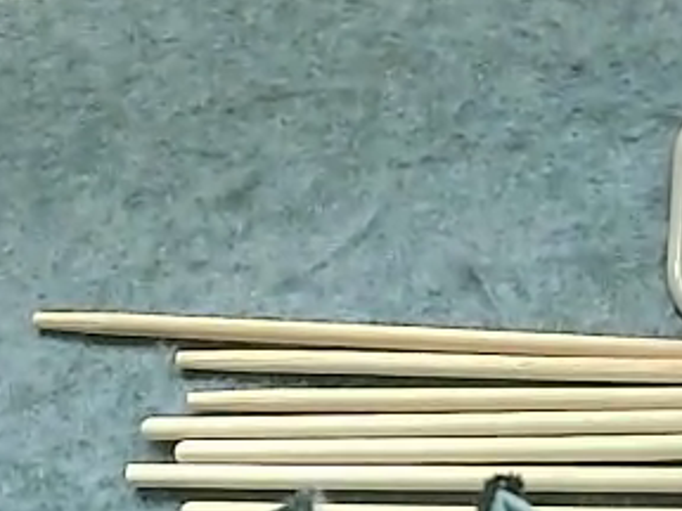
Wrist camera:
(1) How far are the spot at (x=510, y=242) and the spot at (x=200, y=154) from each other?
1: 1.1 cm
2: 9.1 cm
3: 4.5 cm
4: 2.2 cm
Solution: 2
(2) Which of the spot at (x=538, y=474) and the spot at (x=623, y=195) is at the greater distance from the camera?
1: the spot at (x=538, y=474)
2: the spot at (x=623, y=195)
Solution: 2
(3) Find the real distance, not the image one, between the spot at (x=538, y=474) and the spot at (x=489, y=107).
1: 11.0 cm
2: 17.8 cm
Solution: 1
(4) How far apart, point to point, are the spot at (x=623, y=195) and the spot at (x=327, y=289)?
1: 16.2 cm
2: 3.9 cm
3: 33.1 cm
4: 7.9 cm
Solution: 4
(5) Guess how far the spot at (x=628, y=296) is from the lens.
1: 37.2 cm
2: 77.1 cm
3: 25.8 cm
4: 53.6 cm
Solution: 3
